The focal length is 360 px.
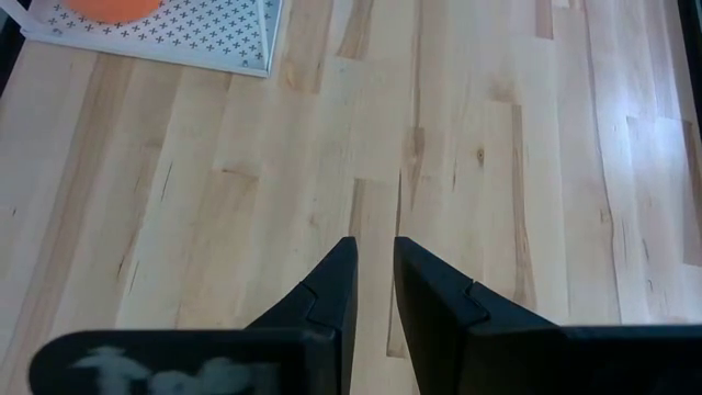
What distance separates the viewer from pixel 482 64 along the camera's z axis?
397mm

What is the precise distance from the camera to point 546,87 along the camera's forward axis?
0.403 metres

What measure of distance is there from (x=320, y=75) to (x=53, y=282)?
29.3cm

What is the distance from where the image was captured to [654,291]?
0.359m

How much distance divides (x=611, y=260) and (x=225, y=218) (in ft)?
1.253

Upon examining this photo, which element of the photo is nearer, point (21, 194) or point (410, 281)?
point (410, 281)

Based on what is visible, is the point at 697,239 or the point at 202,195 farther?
the point at 697,239

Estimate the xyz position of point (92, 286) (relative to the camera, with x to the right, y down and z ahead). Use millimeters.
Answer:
(-205, 73, 283)

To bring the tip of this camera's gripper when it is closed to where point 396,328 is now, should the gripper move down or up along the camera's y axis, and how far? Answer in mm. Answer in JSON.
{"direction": "down", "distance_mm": 98}

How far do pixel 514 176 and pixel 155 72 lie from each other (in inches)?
14.55

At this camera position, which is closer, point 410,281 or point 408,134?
point 410,281

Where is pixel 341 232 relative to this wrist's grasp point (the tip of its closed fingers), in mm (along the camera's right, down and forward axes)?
(-17, 14, 217)

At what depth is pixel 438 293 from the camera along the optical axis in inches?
2.87

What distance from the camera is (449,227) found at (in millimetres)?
343

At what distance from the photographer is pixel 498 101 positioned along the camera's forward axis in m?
0.388

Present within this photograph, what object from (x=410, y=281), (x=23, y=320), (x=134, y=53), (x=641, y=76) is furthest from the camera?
(x=641, y=76)

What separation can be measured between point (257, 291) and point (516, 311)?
0.268 meters

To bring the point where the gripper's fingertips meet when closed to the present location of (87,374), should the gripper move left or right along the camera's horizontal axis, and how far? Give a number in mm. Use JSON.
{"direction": "left", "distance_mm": 35}

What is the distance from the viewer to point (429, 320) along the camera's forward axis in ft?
0.258

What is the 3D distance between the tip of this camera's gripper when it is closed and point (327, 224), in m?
0.219

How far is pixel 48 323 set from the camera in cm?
27.3

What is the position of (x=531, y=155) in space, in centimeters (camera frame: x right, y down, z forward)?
(19.4, -4.3, 37.7)

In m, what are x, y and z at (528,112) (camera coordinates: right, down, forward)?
(0.197, -0.092, 0.391)

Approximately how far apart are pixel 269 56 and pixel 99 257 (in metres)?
0.237

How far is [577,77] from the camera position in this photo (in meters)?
0.413

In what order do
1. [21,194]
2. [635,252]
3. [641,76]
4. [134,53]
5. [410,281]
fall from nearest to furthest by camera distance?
[410,281] → [21,194] → [134,53] → [635,252] → [641,76]

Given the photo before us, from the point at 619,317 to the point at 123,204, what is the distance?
0.473 m
